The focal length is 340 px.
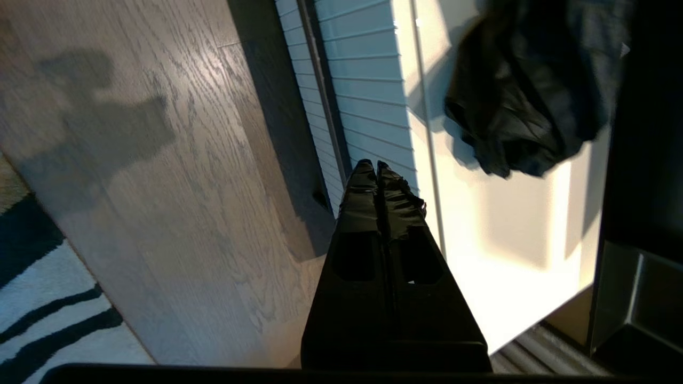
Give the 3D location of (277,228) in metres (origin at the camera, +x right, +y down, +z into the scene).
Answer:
(-0.144, 0.077, 0.750)

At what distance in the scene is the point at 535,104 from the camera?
275mm

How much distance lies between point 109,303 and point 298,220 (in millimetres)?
390

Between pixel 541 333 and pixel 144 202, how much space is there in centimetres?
85.3

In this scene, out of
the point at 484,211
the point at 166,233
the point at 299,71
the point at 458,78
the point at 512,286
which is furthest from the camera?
the point at 166,233

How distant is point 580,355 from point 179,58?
946 millimetres

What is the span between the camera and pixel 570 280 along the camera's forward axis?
1.731 ft

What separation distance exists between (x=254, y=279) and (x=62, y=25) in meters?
0.554

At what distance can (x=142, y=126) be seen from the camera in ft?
1.917

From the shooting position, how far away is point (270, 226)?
0.742 meters

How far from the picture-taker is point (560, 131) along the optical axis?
0.902ft

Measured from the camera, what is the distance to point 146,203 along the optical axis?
0.622 metres

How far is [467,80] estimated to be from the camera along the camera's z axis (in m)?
0.287

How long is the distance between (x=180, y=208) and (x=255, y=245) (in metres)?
0.172

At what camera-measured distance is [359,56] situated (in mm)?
346

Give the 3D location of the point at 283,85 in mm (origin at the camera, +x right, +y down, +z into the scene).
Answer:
(-117, -209, 666)

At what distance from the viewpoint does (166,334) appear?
70.9cm

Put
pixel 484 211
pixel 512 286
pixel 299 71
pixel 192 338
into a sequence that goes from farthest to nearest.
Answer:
pixel 192 338 → pixel 299 71 → pixel 512 286 → pixel 484 211

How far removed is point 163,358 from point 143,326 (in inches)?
3.54

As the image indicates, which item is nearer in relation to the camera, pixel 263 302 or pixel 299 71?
pixel 299 71

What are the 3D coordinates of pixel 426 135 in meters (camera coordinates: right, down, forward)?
(0.078, -0.055, 0.326)

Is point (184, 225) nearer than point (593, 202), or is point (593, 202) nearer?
point (593, 202)

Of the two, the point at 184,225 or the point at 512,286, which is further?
the point at 184,225
